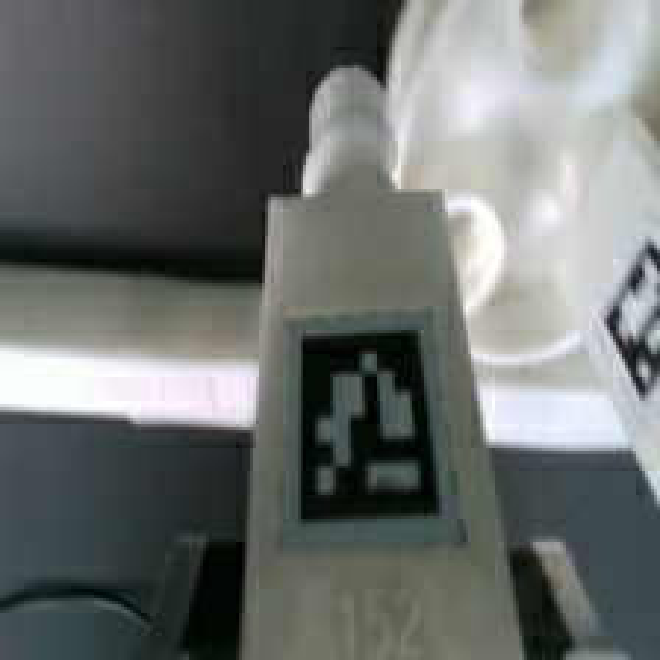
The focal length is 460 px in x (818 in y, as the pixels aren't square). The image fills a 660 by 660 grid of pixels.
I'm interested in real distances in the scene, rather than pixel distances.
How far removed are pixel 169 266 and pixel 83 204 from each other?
0.036 metres

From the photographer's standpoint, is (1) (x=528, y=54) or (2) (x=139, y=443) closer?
(1) (x=528, y=54)

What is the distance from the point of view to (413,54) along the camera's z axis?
15.3cm

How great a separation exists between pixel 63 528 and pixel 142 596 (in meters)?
0.055

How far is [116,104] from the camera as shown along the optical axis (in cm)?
17.6

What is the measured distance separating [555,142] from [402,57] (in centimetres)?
6.1

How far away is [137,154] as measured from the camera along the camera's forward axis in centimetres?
18.4

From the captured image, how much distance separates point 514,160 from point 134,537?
0.781 feet

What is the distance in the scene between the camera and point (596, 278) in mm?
152

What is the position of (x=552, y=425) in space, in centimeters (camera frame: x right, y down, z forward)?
(9.3, 2.4, 19.9)

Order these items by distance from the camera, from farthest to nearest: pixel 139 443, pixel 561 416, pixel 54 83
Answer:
1. pixel 139 443
2. pixel 561 416
3. pixel 54 83

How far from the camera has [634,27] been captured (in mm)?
157

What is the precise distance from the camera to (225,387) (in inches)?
7.42

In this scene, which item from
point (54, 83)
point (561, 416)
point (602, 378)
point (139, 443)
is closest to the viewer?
point (602, 378)

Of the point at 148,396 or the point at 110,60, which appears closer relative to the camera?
the point at 110,60

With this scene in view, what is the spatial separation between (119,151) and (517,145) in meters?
0.153

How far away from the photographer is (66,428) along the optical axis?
0.795 ft

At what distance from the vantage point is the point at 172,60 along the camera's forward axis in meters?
0.170

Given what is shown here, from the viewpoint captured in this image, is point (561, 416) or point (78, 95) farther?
point (561, 416)

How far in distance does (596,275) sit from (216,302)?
144 mm

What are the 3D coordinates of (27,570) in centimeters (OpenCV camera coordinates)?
(-19.1, 8.6, 29.0)

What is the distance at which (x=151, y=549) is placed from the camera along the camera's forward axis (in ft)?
0.926

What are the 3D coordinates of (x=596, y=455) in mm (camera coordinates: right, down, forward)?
(140, 39, 249)
